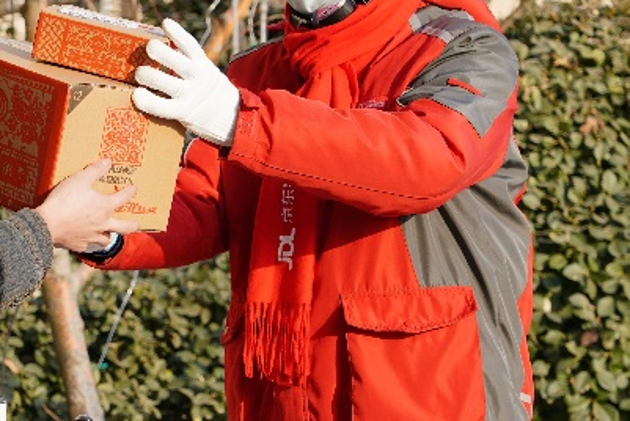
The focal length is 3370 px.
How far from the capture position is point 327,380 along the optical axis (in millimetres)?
5758

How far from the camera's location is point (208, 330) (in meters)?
10.2

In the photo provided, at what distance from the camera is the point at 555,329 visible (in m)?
9.72

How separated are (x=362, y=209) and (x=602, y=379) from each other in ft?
12.9

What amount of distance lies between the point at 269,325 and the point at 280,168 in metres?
0.53

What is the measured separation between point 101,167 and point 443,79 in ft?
2.05

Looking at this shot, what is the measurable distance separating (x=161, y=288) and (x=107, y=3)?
1712 millimetres

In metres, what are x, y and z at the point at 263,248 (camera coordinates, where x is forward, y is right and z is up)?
(5.95, -0.09, -0.07)

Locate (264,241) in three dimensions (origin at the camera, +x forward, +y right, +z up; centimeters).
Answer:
(595, -9, -5)

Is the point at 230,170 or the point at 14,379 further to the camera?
the point at 14,379

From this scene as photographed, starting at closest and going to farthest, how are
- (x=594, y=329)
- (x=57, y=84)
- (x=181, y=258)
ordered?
(x=57, y=84)
(x=181, y=258)
(x=594, y=329)

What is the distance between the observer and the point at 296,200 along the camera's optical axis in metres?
5.90

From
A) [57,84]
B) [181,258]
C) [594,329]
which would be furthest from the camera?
[594,329]

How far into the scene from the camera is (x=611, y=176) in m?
9.94

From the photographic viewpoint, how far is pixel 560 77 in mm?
10393

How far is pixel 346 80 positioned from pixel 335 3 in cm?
14

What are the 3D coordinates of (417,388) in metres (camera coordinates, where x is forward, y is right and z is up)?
(5.65, 0.17, -0.30)

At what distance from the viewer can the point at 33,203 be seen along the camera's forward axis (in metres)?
5.33

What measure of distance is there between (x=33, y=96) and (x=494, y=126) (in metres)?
0.81

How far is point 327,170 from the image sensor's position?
5355 mm

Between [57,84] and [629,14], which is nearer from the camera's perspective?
[57,84]

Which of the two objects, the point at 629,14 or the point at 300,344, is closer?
the point at 300,344

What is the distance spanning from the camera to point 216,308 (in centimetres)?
1034
